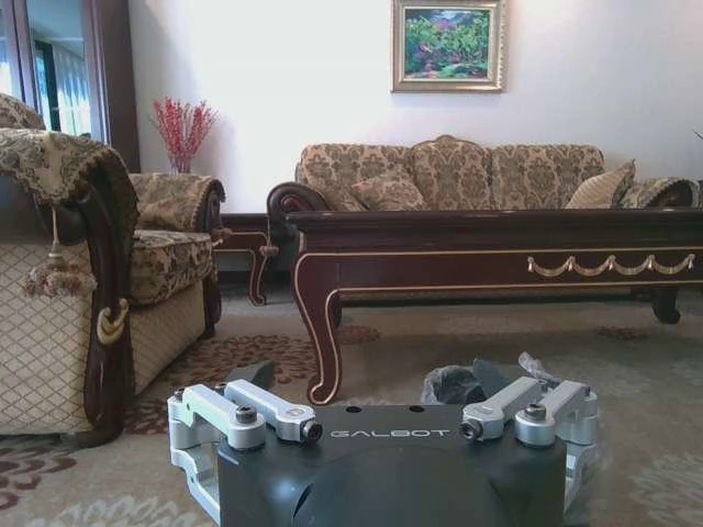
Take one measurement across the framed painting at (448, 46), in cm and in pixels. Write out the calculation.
Physical span ≈ 79.7 cm
Endpoints: (392, 46), (505, 46)
Span in the image = 505 - 392 = 113 px
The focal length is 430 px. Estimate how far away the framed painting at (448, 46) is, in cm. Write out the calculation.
Depth = focal length × physical span / span in the image = 430 × 79.7 / 113 = 303.3 cm
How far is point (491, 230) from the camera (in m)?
1.098
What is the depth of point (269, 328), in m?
1.907
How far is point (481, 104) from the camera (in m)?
3.090
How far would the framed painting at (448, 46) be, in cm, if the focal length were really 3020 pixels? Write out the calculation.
Depth = focal length × physical span / span in the image = 3020 × 79.7 / 113 = 2130.0 cm
